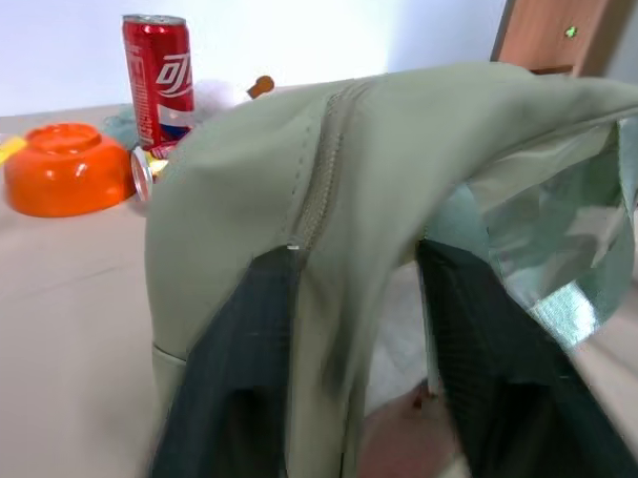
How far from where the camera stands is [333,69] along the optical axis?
79.3cm

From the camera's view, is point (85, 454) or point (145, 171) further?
point (145, 171)

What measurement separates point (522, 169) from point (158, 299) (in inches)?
4.84

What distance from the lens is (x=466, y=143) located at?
102 mm

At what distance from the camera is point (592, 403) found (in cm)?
6.4

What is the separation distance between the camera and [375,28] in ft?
2.640

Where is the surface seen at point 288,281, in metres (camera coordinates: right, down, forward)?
(-0.006, 0.008, 0.084)

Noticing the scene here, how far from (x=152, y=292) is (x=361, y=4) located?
783 millimetres

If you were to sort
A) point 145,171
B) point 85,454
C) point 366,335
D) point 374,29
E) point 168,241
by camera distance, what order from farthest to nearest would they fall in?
point 374,29
point 145,171
point 85,454
point 168,241
point 366,335

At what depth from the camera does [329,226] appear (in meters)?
0.103

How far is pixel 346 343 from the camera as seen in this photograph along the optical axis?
0.092 meters

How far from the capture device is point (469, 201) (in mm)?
108

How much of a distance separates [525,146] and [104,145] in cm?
33.9

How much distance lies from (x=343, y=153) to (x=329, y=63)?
74.2 cm

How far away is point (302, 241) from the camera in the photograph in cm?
10.8

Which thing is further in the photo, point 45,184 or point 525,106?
point 45,184

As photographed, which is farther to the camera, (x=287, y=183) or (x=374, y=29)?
(x=374, y=29)

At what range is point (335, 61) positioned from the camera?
78.6 centimetres

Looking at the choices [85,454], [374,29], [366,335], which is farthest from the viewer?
[374,29]

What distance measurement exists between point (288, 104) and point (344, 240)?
0.171ft

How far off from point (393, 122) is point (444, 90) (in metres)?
0.020

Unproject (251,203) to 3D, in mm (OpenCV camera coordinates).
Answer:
(-18, -10, 113)

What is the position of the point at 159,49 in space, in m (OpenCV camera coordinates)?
(-0.131, -0.156, 0.339)
